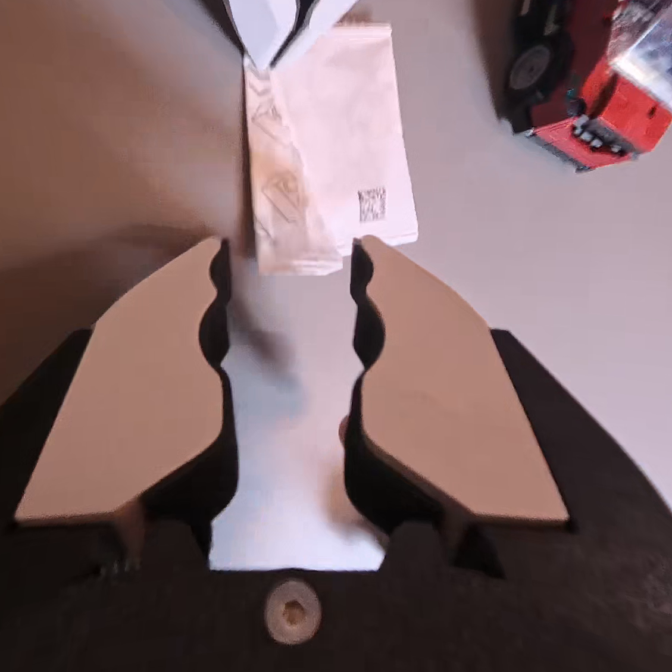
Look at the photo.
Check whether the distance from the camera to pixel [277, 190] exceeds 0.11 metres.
yes
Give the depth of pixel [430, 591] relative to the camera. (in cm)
Looks like 5.6 centimetres.
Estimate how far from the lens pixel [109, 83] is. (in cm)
12.0 centimetres.
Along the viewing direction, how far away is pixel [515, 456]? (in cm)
7.5 centimetres.
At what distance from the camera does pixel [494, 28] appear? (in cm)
19.1 centimetres, roughly.
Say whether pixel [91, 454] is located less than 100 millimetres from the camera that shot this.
yes
